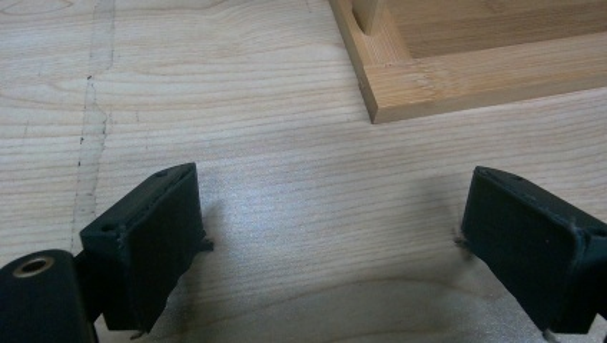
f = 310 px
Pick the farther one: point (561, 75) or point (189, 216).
Point (561, 75).
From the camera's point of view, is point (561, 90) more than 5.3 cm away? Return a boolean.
True
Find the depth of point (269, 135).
11.4 cm.
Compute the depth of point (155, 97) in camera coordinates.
12.1 cm.
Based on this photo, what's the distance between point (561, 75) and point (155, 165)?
15.4 cm.
